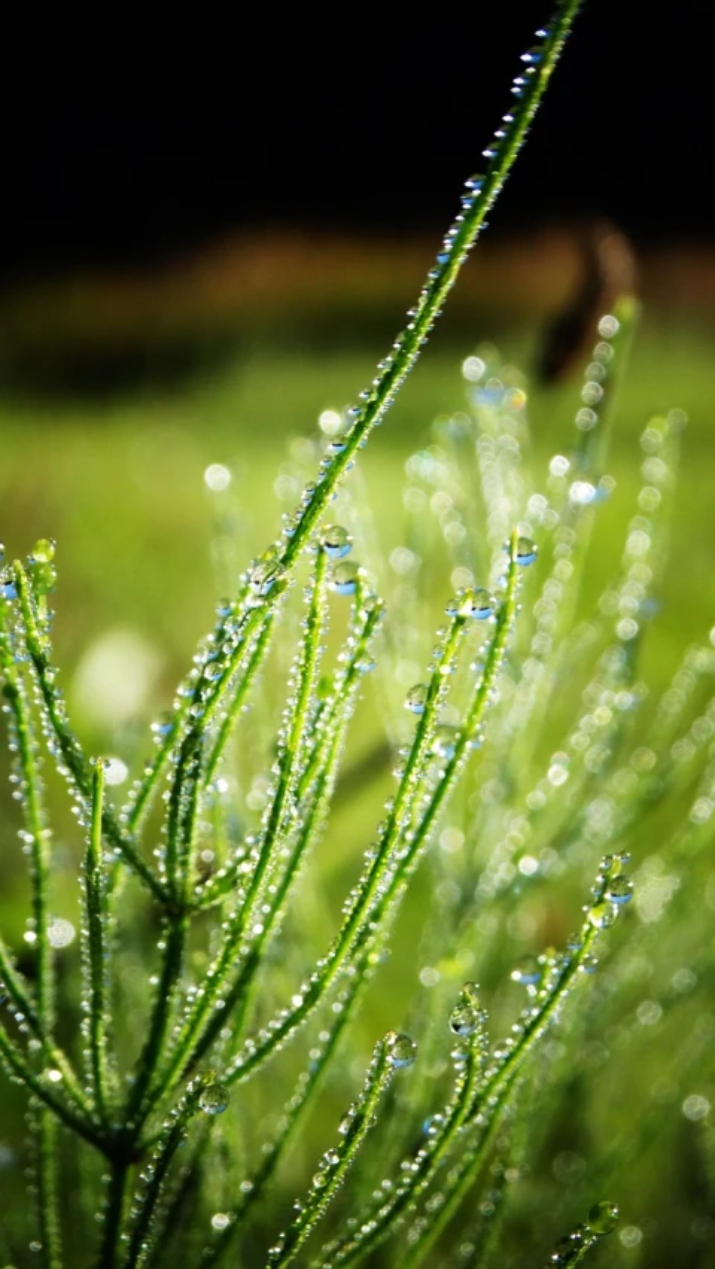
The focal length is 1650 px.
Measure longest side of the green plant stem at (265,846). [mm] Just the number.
60
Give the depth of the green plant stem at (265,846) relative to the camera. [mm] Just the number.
175
